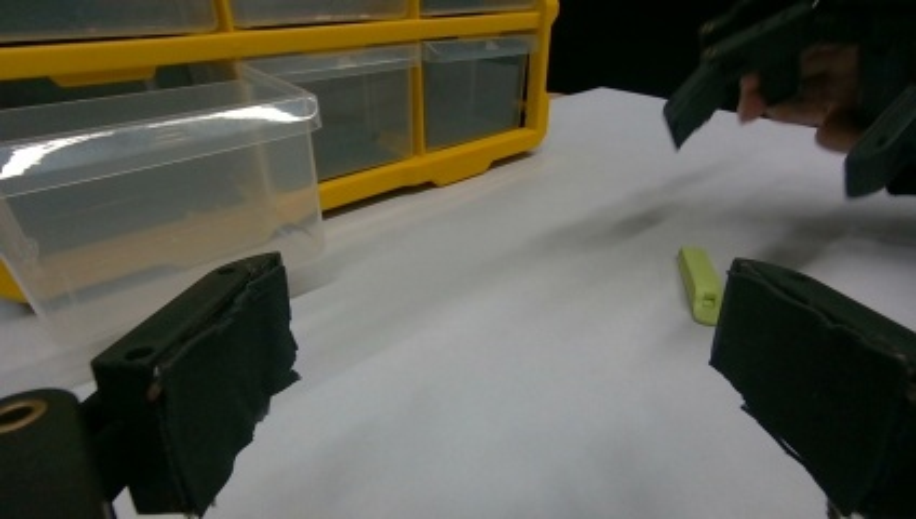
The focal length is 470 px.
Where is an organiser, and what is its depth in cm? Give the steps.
Position in the image: (357, 81)
Edges: (333, 53), (344, 173)
Apparent size = sqrt((344 - 333)^2 + (173 - 53)^2) = 121 px
Actual size: about 7.8 cm
Distance from the camera = focal length * actual size / apparent size = 470 * 7.8 / 121 = 30.3 cm
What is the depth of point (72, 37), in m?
0.208
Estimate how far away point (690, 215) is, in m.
0.332
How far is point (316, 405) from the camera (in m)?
0.186
